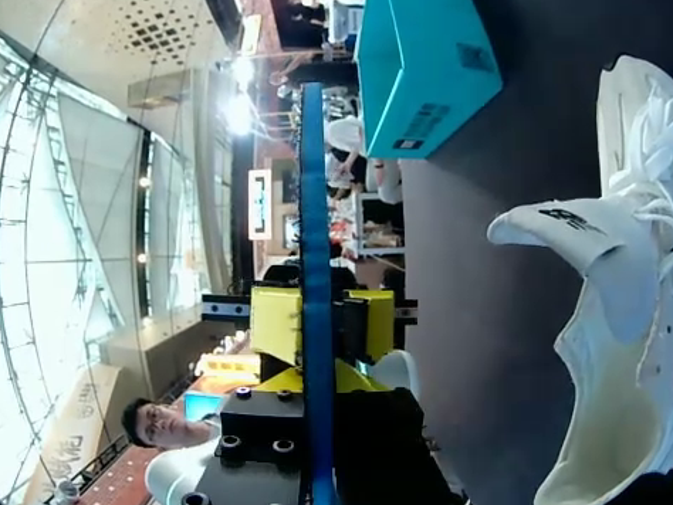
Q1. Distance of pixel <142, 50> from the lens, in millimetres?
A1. 4079 millimetres from the camera.

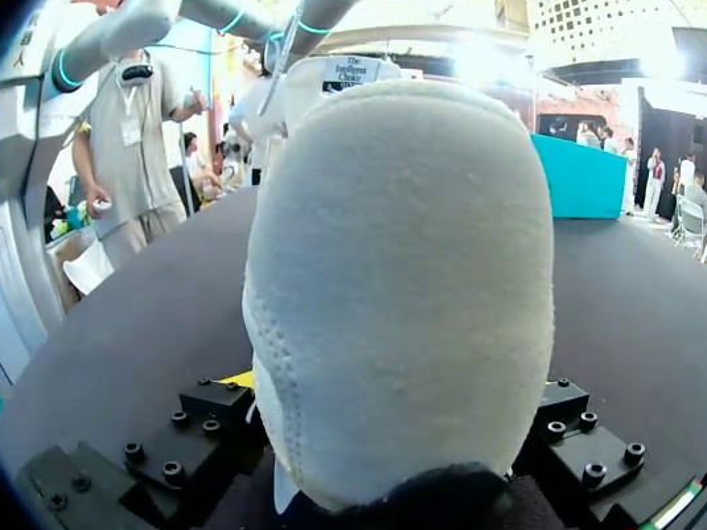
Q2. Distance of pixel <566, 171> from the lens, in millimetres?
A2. 344 millimetres from the camera.

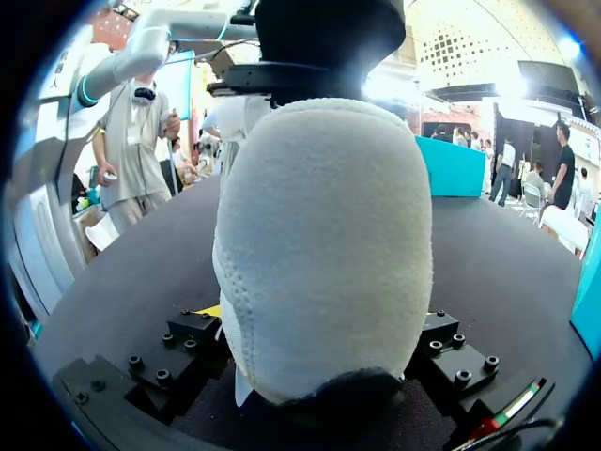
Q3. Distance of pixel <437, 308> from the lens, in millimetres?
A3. 129 millimetres from the camera.

